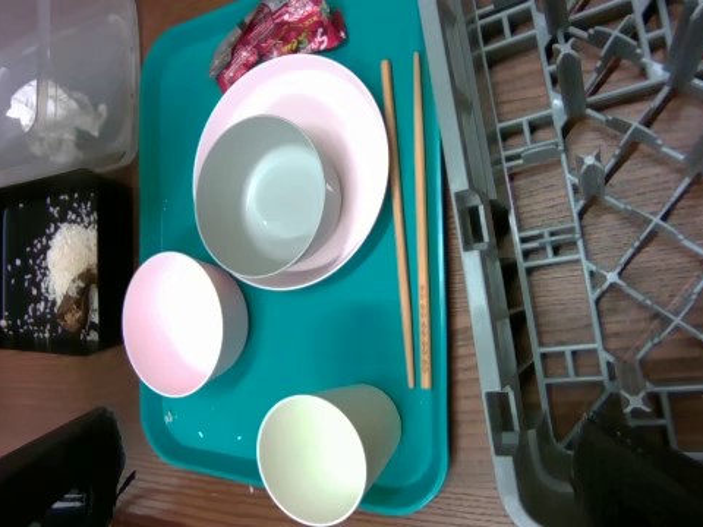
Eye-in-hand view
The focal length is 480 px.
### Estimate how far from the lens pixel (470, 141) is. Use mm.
255 millimeters

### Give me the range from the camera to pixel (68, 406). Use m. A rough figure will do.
0.53 meters

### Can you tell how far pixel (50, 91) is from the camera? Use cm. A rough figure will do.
40 centimeters

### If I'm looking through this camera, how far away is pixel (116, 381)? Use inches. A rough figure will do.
19 inches

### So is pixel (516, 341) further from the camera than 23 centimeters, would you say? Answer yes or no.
yes

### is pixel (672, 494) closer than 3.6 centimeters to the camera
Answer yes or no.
no

